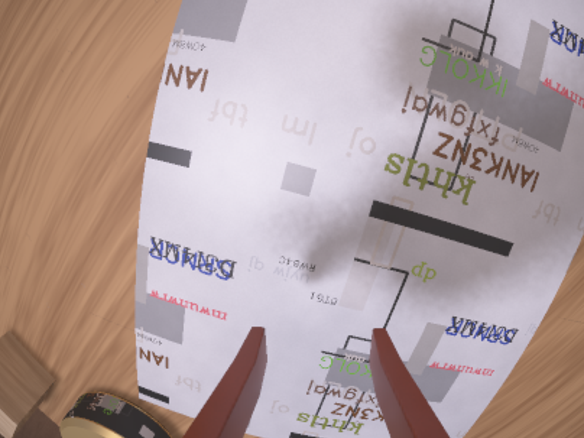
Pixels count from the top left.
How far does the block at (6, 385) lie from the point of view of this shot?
16.3 cm
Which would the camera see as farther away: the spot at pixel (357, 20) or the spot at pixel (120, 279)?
The spot at pixel (120, 279)
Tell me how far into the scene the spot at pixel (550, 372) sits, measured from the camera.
15.3 cm
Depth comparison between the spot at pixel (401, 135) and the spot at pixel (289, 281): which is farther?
The spot at pixel (289, 281)
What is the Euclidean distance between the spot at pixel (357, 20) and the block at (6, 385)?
29.7 cm
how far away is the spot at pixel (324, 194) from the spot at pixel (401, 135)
3.9 cm
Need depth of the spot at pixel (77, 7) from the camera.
12.5 cm
